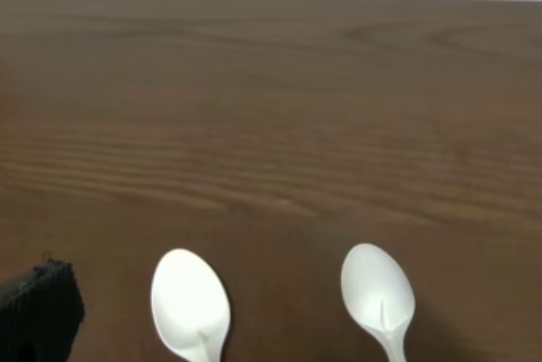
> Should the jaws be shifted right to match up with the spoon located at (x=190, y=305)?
no
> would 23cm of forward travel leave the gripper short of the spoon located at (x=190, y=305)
no
